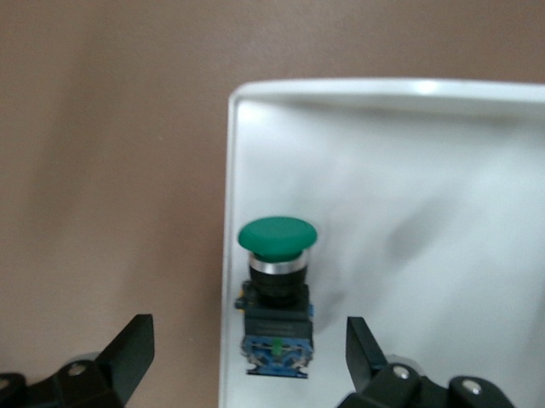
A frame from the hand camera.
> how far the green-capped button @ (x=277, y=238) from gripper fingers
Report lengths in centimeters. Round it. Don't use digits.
Five centimetres
